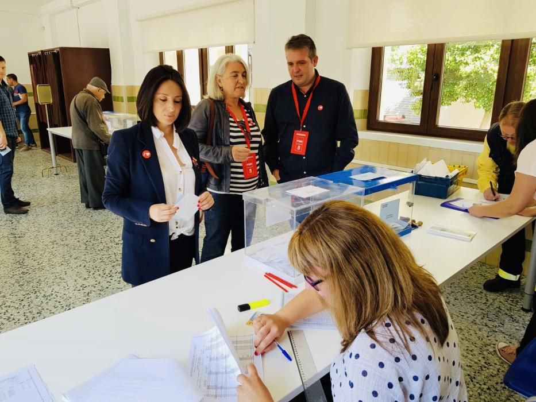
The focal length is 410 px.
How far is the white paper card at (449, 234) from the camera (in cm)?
197.6
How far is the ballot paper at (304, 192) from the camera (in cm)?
172.8
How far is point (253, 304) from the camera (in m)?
1.338
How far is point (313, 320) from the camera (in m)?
1.239
